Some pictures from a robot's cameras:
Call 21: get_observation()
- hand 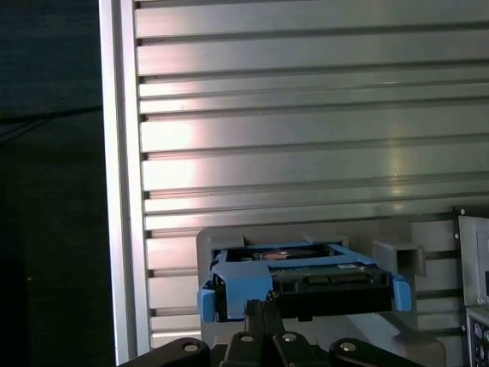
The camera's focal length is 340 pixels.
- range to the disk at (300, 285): 192 mm
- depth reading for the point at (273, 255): 277 mm
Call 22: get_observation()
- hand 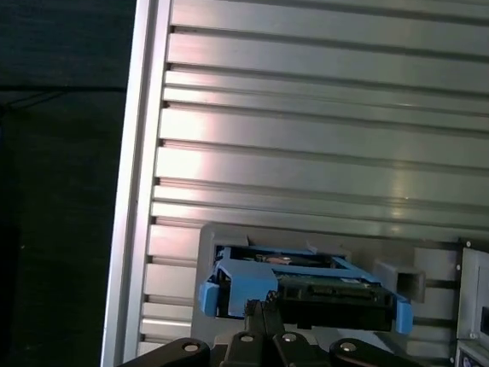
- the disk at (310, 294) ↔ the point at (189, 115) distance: 225 mm
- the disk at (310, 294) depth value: 191 mm
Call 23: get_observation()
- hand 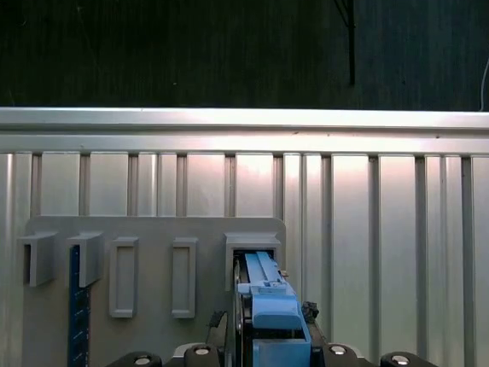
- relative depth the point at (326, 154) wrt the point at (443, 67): -864 mm
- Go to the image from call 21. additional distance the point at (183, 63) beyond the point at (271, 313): 203 mm
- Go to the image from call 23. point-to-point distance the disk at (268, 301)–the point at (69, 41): 1238 mm
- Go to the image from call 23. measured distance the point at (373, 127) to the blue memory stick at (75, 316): 273 mm
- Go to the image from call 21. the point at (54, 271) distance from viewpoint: 1142 mm
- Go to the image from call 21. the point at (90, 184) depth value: 1152 mm
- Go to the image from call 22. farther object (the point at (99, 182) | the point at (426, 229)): The point at (99, 182)
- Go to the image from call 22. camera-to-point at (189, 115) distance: 347 mm
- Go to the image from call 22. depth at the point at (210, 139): 347 mm
